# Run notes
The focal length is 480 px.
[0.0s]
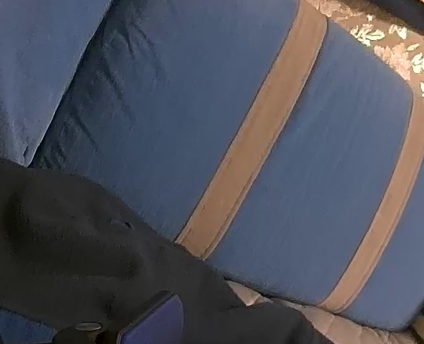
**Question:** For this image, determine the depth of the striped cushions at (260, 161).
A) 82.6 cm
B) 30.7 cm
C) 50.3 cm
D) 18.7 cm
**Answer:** C

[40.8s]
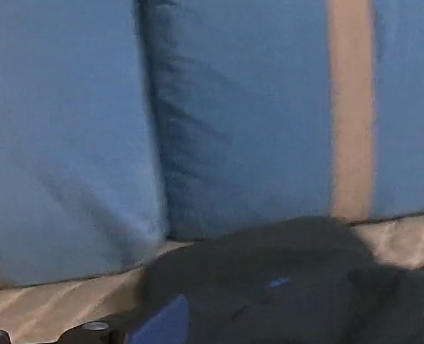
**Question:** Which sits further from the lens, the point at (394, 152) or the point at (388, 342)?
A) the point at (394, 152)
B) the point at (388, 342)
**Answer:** A

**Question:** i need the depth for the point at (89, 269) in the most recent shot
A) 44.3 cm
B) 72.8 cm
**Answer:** A

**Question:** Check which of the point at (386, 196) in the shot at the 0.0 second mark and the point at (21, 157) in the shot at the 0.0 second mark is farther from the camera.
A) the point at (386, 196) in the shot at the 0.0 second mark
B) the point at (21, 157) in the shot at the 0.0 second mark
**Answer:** A

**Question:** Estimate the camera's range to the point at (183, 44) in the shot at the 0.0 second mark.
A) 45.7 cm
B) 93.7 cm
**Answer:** A

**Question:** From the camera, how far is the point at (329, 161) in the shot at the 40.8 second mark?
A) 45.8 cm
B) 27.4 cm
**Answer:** A

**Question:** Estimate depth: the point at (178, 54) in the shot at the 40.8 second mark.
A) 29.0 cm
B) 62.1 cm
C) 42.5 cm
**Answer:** C

